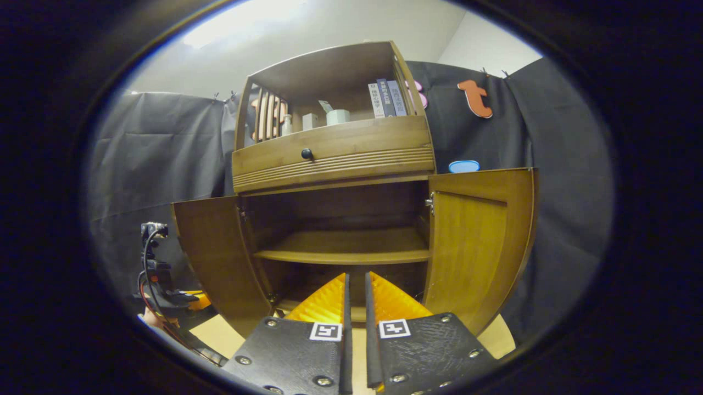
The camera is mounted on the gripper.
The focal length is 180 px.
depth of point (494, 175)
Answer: 5.9 in
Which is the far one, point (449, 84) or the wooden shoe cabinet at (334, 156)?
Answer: point (449, 84)
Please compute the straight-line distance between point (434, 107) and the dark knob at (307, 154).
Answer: 27.6 in
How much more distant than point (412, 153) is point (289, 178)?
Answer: 2.4 in
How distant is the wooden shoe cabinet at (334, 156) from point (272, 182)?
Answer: 7.2 in
